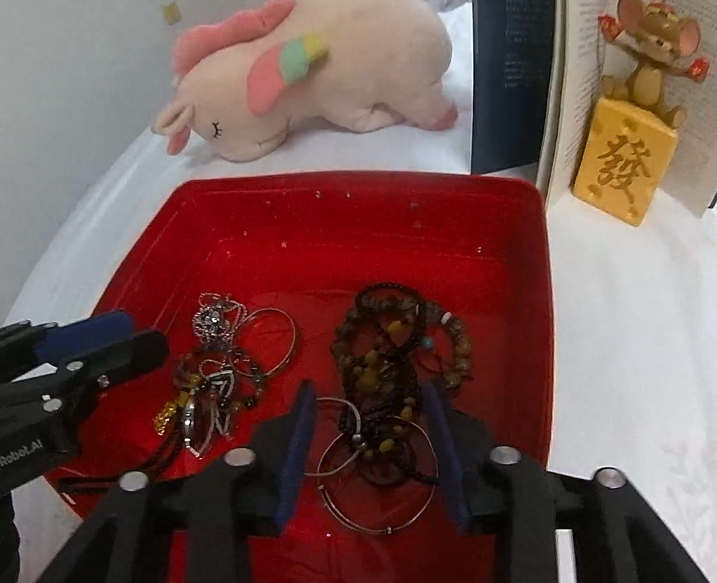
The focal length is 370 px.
> Which has the lower depth value, point (646, 472) or point (468, 255)? Tell me briefly.
Point (646, 472) is closest.
> How far does the camera sit from point (278, 454)? Tell me briefly.
Estimated at 82 mm.
> Which is more close to camera, point (281, 516) or point (199, 133)? Tell me briefly.
Point (281, 516).
